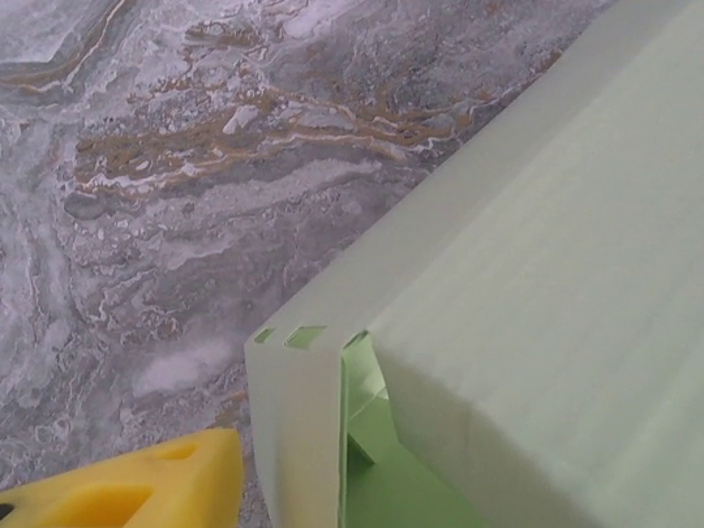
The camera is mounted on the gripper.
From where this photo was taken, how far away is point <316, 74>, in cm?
roughly 21.1 centimeters
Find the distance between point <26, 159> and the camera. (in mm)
roughly 193 millimeters
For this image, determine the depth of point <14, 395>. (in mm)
roughly 164 millimeters
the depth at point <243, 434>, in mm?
roughly 163 millimeters
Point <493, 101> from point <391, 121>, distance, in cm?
roughly 4.4 centimeters
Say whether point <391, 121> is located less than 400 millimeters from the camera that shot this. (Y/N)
Y
